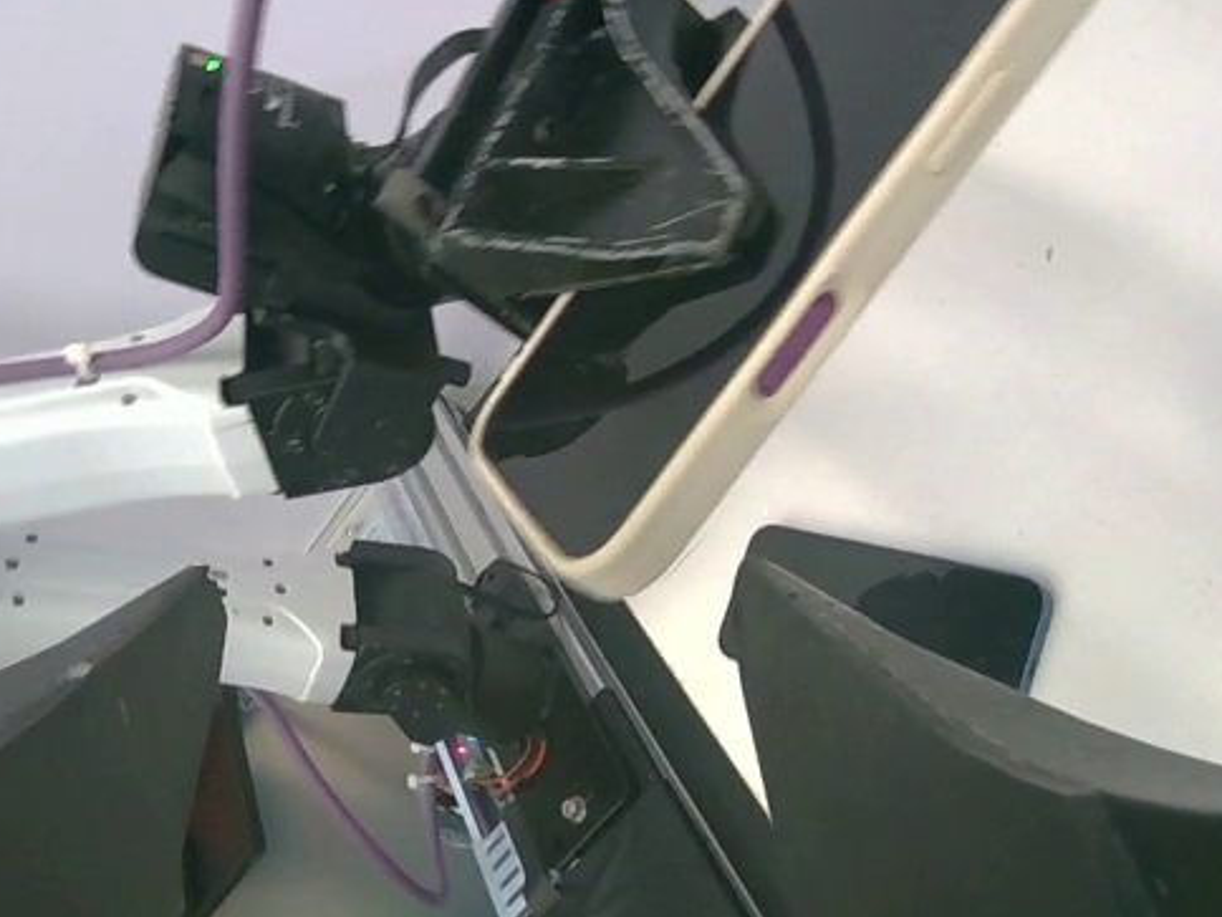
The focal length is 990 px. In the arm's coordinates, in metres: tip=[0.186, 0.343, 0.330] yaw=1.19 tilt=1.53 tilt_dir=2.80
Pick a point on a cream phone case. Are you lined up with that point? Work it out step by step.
Cream phone case: pixel (975, 127)
Going straight down, the gripper lands at: (1178, 901)
Error right in the image ≈ 0.082 m, ignoring height (the point only appears left of the landing spot because of the viewpoint)
Error up in the image ≈ 0.050 m
Image right, in the arm's axes = (cos(yaw), sin(yaw)) = (cos(1.19), sin(1.19)) = (0.372, 0.928)
Image up, in the arm's axes = (-sin(yaw), cos(yaw)) = (-0.928, 0.372)
Move = error right × image right + error up × image up = 0.082 × (0.372, 0.928) + 0.050 × (-0.928, 0.372) = (-0.016, 0.095) m
New position = tip + move = (0.186, 0.343) + (-0.016, 0.095) = (0.170, 0.438) m
Length of the move = √((-0.016)² + 0.095²) = 0.096 m
Lined up (within 0.02 m)? 0.096 ≥ 0.02, so no
